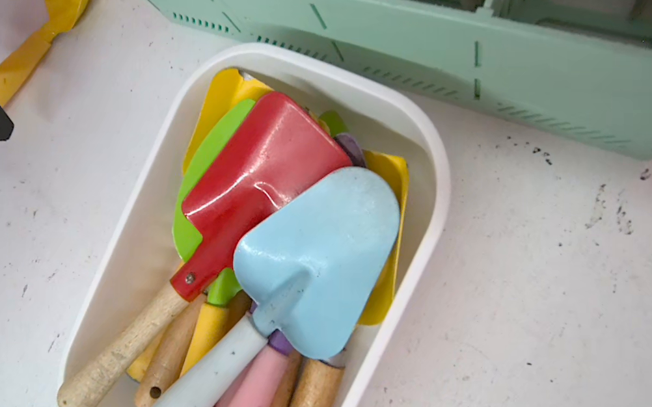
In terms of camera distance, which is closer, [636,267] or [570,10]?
[636,267]

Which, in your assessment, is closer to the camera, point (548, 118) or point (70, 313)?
point (548, 118)

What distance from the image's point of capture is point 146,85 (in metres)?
0.345

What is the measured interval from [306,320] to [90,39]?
1.032 ft

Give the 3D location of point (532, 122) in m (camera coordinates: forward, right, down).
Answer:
(0.245, 0.107, -0.040)

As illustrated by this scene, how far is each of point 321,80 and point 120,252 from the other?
15.2 cm

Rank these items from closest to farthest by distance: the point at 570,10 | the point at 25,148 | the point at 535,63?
1. the point at 535,63
2. the point at 570,10
3. the point at 25,148

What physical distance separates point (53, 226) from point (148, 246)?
149 mm

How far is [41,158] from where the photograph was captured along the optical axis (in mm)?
371

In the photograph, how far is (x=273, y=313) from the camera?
0.743ft

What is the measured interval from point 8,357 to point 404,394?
334 mm

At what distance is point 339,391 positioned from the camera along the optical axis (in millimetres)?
254

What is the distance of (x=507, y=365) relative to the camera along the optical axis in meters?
0.238

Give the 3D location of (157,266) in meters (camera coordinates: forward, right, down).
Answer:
(0.283, -0.115, 0.040)

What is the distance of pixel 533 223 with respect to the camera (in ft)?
0.804

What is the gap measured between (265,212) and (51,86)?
0.927 feet

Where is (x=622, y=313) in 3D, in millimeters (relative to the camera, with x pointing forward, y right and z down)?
(227, 141, 50)

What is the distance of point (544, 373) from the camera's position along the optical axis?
0.763 feet

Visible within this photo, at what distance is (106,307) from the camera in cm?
25.9

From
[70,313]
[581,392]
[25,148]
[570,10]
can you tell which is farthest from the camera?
[25,148]

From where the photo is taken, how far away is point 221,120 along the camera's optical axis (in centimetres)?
24.8
